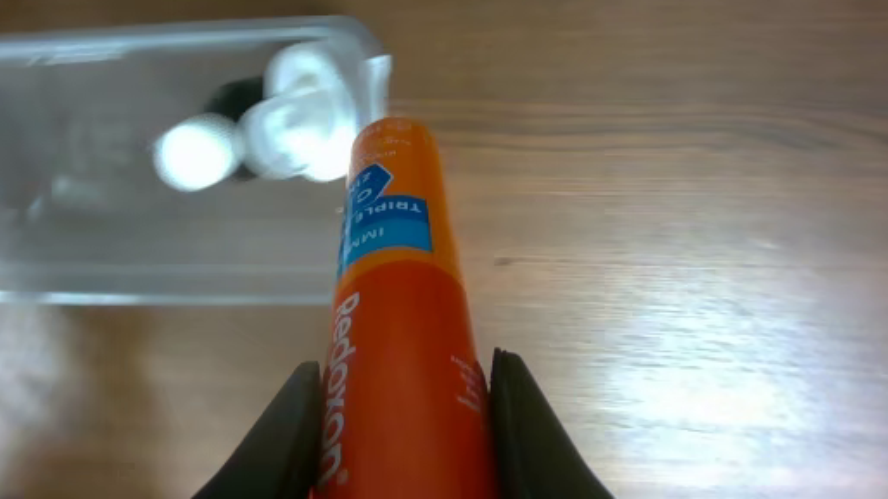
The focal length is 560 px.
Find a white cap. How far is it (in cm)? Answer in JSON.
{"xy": [197, 159], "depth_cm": 24.3}
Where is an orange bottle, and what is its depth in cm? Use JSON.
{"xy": [405, 427], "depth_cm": 7.1}
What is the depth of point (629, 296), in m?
0.355
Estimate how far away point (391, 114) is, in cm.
34.4
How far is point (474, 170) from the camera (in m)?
0.346
